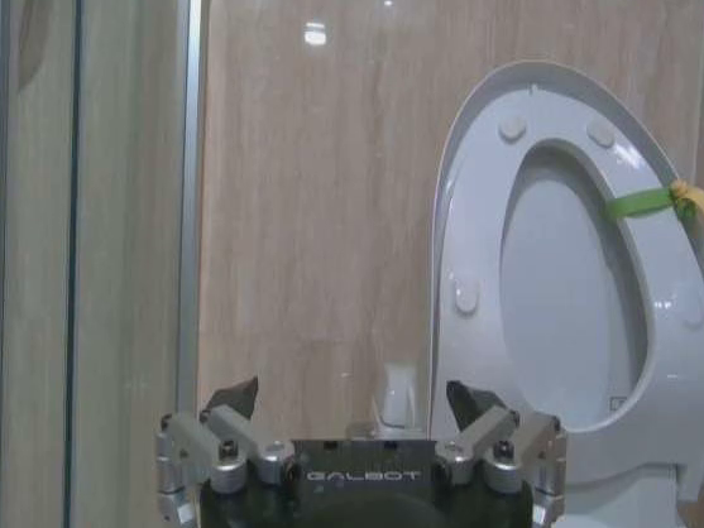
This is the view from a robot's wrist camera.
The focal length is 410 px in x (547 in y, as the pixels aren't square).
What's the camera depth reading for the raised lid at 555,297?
Approximately 606 mm.
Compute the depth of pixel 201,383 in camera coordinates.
That's 801 mm.
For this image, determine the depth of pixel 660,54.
It's roughly 903 mm from the lens.
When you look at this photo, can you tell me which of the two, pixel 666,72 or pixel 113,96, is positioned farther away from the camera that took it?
It would be pixel 666,72.
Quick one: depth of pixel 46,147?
The depth is 770 mm.
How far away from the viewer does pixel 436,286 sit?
Close to 532 mm.
